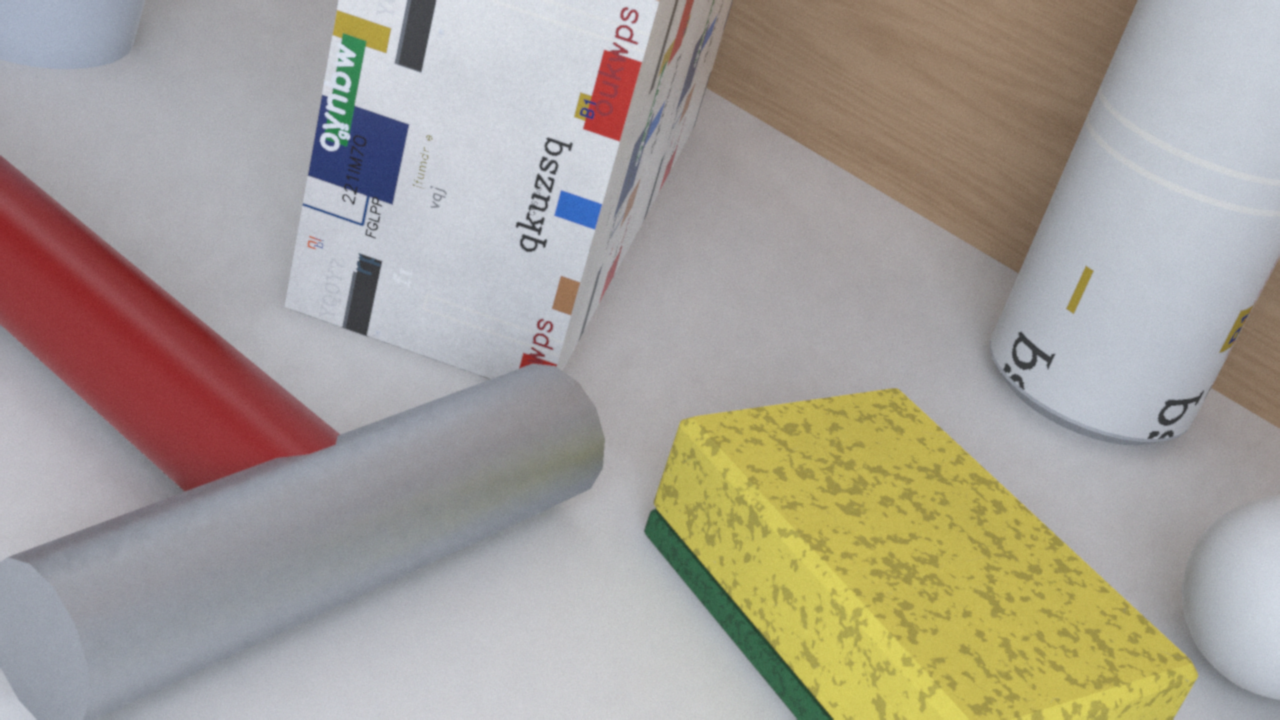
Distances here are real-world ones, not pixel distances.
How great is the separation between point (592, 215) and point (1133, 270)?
129 millimetres

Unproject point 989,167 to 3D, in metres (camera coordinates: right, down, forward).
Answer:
(0.098, -0.054, 0.469)

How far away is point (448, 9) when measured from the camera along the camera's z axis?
0.317 meters

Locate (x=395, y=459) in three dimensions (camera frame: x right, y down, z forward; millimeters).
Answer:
(-41, 17, 279)

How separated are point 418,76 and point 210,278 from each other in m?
0.071

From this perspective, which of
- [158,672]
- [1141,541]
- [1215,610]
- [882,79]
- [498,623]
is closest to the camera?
[158,672]

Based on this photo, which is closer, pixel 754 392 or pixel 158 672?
pixel 158 672

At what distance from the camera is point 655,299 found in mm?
404

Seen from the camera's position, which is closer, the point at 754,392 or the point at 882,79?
the point at 754,392

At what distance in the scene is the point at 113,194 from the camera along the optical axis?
1.243 ft

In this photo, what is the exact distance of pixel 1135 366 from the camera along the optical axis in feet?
1.269

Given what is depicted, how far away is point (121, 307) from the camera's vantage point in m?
0.298

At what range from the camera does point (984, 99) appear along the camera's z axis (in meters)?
0.465

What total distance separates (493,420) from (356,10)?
87 millimetres

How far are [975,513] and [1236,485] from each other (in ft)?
0.409

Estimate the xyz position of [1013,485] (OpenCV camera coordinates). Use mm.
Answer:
(84, 28, 375)

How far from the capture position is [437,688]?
0.899 feet

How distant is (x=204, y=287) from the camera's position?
1.170 ft

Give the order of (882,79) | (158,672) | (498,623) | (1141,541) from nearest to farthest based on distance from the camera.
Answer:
(158,672) < (498,623) < (1141,541) < (882,79)

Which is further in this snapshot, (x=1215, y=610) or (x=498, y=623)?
(x=1215, y=610)

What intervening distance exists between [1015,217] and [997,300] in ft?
0.095

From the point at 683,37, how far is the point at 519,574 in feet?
0.444

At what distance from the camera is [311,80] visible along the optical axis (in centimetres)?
45.7
